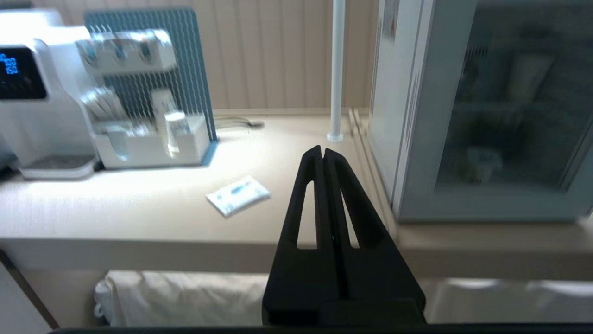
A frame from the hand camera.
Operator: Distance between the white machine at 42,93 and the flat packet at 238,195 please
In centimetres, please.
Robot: 54.5 centimetres.
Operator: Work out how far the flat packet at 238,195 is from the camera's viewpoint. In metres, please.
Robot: 0.721 metres.
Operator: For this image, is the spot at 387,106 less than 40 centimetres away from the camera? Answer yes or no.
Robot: No.
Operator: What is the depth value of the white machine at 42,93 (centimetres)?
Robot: 73.7 centimetres.
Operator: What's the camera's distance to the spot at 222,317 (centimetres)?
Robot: 87.4 centimetres.
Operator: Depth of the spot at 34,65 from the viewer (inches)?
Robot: 27.9 inches.
